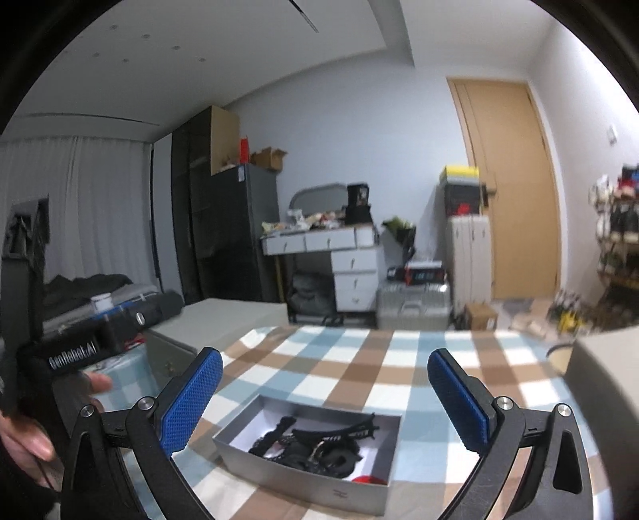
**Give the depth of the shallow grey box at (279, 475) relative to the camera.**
0.17 meters

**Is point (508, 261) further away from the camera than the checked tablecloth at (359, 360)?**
yes

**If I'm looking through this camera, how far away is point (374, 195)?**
2.07 meters

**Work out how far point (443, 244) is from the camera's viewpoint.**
1.94 meters

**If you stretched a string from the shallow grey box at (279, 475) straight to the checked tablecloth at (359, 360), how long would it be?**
0.33 meters

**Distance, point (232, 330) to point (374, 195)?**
1.85 meters

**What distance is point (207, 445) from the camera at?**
0.25 meters

